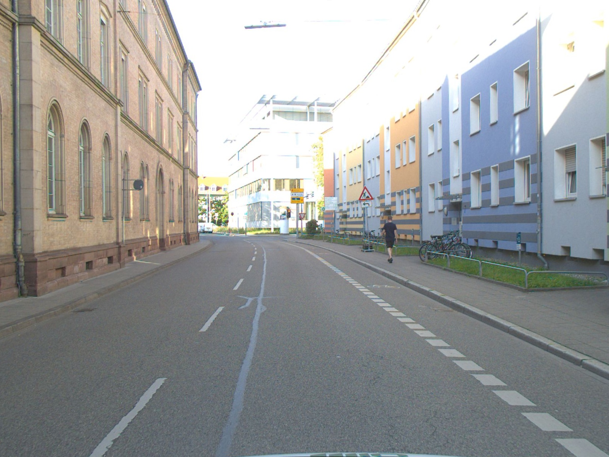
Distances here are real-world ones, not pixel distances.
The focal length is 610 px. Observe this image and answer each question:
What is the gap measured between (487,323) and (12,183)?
1028 centimetres

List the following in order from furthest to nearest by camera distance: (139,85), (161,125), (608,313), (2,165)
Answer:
(161,125) > (139,85) > (2,165) > (608,313)

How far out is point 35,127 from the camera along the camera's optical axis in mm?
14118

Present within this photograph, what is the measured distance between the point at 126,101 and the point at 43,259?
564 inches

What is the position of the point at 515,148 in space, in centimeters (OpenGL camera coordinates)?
(681, 246, -1955)

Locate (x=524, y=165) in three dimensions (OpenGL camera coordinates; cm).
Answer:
(706, 192, -1949)

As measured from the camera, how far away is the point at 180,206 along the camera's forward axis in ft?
155

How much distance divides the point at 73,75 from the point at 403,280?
1083cm

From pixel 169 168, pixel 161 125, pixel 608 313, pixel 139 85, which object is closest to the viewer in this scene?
pixel 608 313

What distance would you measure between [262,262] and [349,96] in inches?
1277

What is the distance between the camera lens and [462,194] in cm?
2552

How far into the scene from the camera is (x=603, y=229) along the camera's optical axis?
46.6 ft

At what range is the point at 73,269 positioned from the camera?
17.0m

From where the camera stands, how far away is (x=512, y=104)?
19669mm

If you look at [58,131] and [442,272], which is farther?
[442,272]

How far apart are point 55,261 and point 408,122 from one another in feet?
79.7

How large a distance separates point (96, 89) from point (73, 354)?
13.7 m

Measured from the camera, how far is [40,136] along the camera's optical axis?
14473mm

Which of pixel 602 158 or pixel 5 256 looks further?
pixel 602 158

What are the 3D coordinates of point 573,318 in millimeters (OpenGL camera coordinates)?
(4369, -1392, -9843)

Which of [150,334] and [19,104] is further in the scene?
[19,104]

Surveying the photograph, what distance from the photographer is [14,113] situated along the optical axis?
13914mm

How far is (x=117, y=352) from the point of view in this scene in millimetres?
8085
